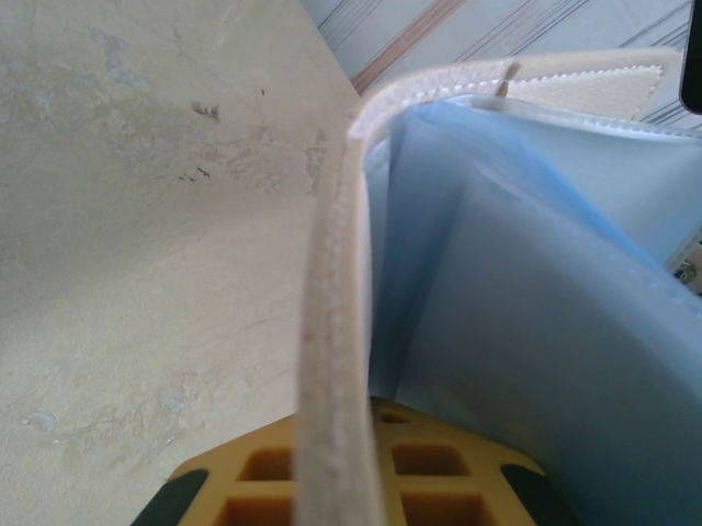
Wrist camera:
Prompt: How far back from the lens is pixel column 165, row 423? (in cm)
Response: Roughly 26.4 centimeters.

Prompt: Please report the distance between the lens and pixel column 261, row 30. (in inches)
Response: It's about 21.3 inches away.

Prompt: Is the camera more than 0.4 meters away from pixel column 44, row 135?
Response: No

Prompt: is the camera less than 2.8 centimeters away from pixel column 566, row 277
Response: No

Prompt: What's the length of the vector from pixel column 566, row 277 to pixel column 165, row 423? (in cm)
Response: roughly 26.5 centimeters

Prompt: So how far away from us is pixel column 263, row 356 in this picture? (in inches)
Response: I'd say 13.3 inches.

